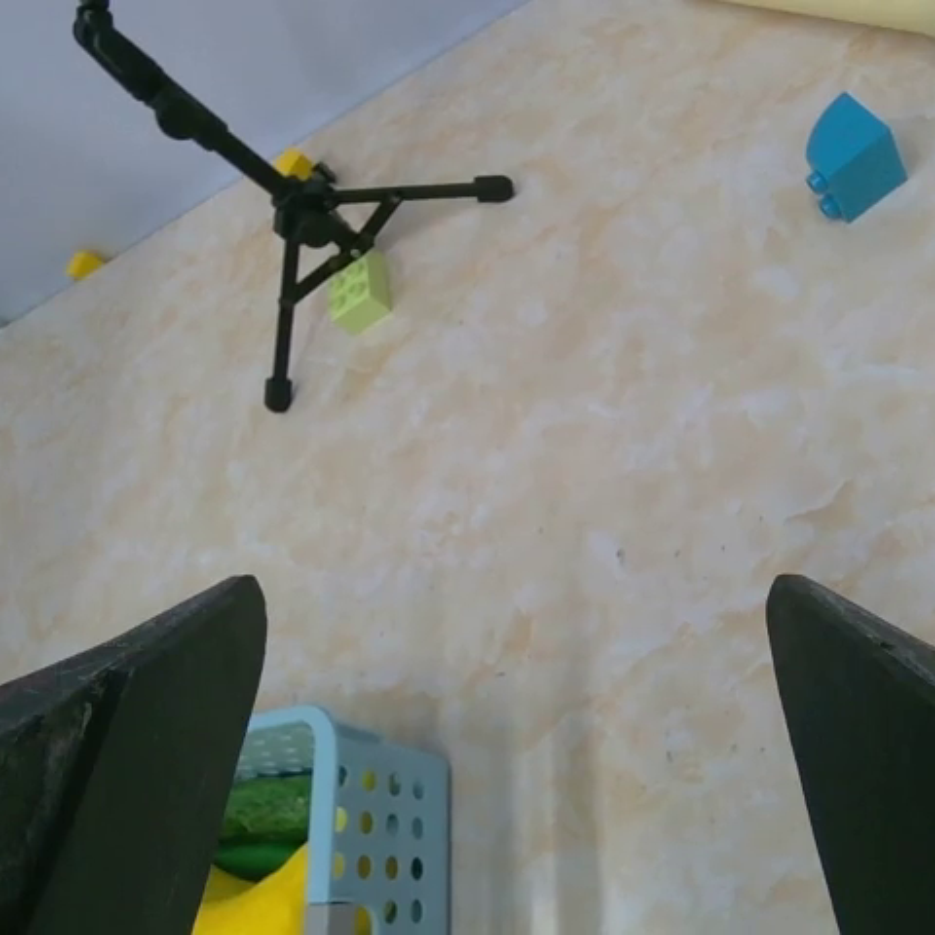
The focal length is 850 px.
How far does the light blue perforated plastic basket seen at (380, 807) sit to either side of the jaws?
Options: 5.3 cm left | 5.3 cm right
5.3 cm left
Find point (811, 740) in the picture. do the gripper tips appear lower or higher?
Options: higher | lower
higher
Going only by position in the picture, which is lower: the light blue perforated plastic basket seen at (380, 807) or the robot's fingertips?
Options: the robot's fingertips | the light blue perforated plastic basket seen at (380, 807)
the light blue perforated plastic basket seen at (380, 807)
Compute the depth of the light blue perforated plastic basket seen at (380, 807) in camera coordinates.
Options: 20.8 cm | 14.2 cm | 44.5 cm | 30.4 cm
30.4 cm
